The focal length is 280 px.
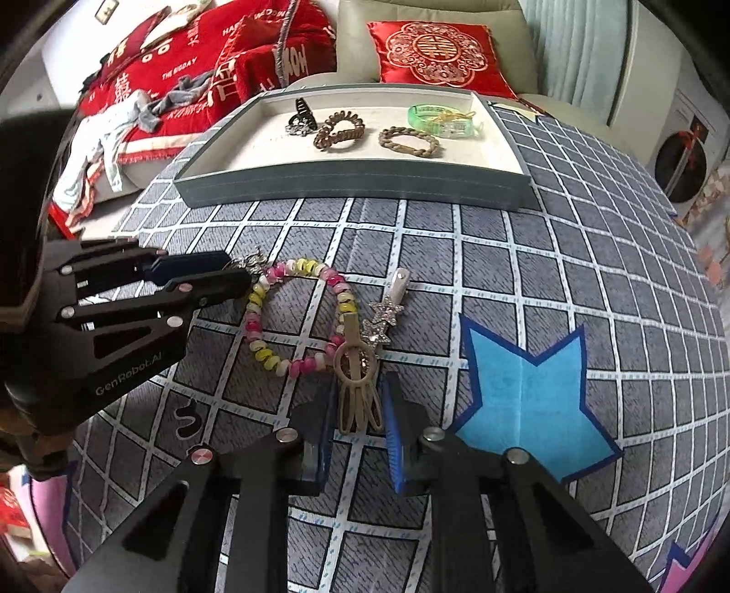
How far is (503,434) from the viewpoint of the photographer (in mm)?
113

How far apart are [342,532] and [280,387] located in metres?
0.078

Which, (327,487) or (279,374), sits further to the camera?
(279,374)

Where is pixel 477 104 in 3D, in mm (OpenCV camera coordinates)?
(142, -245, 242)

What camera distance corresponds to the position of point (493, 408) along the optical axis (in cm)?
12.0

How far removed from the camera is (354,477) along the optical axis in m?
0.111

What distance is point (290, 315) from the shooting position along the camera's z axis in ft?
0.504

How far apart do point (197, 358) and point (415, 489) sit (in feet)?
0.455

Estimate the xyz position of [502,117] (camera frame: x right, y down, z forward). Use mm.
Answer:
(201, -268, 281)

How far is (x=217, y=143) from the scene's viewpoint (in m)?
0.236

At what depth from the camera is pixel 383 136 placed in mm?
227

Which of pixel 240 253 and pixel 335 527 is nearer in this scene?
pixel 335 527

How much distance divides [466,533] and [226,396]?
0.131 meters

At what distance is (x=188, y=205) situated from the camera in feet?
0.706

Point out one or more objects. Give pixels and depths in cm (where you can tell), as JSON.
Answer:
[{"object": "pink-and-yellow coiled bracelet", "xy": [297, 315]}, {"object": "tan plastic hair clip", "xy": [358, 388], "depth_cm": 11.8}, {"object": "grey-walled tray", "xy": [356, 183], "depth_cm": 18.5}]

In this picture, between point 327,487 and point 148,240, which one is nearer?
point 327,487

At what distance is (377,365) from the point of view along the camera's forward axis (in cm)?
13.5

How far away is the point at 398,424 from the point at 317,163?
168mm
